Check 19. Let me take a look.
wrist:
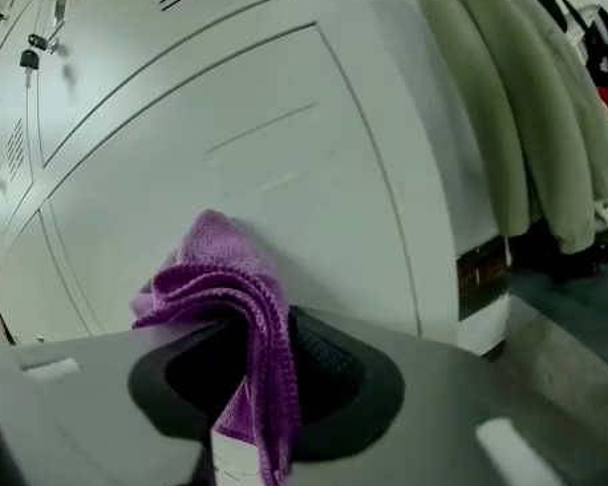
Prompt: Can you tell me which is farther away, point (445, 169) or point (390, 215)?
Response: Point (445, 169)

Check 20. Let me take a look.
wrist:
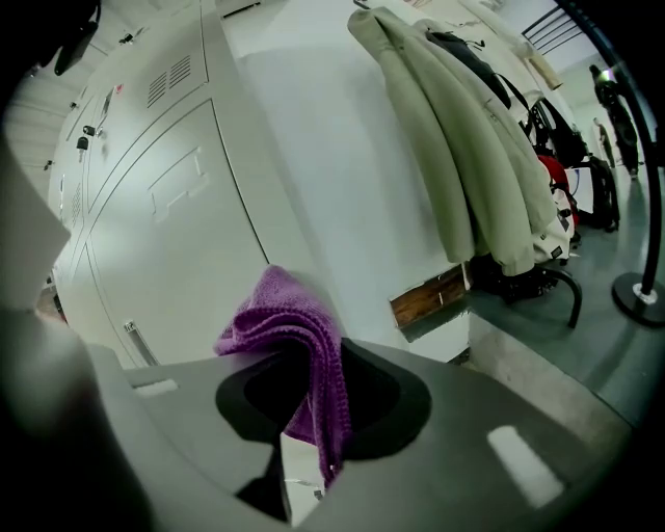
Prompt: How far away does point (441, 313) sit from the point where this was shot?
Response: 57.9 centimeters

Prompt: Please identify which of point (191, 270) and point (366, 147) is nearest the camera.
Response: Point (191, 270)

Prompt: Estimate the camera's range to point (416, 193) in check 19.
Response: 10.9 centimeters

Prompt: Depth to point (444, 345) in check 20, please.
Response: 53.5 centimeters

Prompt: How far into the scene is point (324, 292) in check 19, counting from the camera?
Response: 12.5 centimeters

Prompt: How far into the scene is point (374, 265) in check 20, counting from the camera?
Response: 55.9 centimeters

